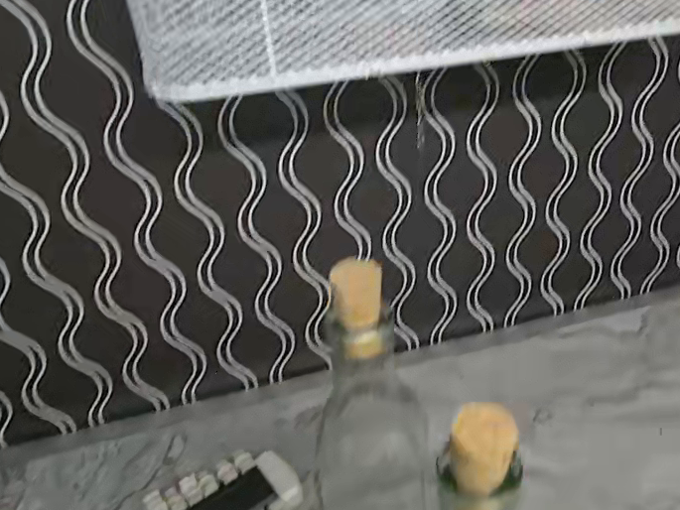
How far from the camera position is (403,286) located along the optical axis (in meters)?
0.644

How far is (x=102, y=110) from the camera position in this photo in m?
0.520

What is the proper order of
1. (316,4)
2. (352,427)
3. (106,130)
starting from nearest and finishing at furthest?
(352,427)
(316,4)
(106,130)

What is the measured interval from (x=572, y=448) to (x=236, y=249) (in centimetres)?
32.7

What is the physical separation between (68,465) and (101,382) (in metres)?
0.073

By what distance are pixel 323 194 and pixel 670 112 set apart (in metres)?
0.339

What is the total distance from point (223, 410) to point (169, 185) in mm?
195

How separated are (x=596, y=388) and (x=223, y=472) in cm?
33.3

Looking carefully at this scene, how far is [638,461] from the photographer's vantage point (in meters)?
0.512

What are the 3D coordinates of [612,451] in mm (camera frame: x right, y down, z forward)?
(231, 155, 525)

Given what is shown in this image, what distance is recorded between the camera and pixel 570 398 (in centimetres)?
57.6

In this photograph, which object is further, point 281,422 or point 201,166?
point 281,422

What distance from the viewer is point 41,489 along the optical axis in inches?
22.44

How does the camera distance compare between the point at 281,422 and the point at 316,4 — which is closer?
the point at 316,4

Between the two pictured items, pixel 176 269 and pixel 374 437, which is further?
pixel 176 269

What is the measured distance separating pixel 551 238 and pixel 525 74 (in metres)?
0.163

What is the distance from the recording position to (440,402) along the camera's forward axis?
59.3 cm

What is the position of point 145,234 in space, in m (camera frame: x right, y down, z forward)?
(-0.152, -0.013, 0.571)

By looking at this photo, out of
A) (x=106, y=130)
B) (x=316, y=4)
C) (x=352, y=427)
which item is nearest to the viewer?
(x=352, y=427)

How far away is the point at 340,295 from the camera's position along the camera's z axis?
0.281 meters

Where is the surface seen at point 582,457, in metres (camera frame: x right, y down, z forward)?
(0.203, 0.159, 0.524)

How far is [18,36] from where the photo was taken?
0.487 m

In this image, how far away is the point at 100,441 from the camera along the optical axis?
61.3cm
